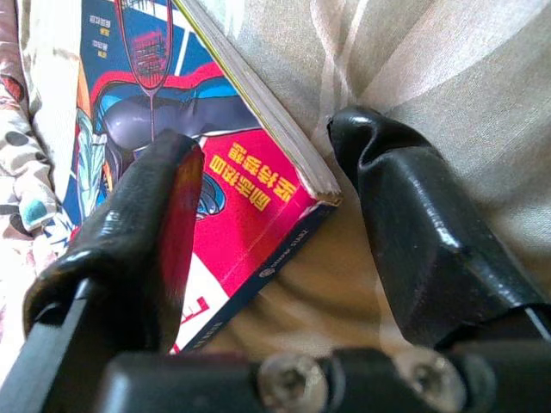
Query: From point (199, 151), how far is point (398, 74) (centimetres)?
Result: Roughly 5.6 cm.
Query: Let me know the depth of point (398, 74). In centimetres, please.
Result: Roughly 8.9 cm.
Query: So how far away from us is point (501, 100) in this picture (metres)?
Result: Roughly 0.073 m.
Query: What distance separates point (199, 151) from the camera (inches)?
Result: Roughly 3.6 in.
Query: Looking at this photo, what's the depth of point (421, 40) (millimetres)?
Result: Roughly 83 mm.
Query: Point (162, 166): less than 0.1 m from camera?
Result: Yes.
